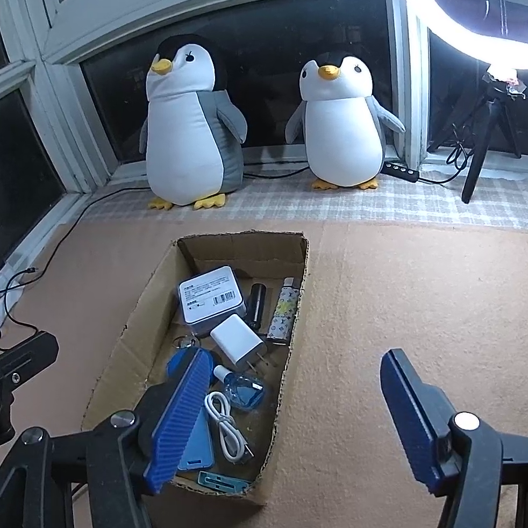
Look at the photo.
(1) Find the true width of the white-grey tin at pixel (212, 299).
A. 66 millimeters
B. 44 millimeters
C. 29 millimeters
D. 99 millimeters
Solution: A. 66 millimeters
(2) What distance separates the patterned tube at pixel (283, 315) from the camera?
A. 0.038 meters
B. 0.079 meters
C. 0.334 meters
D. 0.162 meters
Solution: C. 0.334 meters
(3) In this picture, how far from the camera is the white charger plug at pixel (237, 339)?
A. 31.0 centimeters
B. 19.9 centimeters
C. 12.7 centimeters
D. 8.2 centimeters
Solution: A. 31.0 centimeters
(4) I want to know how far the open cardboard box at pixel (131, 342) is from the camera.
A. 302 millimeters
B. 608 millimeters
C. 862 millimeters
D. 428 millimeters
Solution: A. 302 millimeters
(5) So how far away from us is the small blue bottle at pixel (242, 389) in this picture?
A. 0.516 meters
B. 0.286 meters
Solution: B. 0.286 meters
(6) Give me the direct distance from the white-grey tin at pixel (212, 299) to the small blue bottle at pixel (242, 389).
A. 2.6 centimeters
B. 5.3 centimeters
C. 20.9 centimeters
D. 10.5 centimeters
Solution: D. 10.5 centimeters
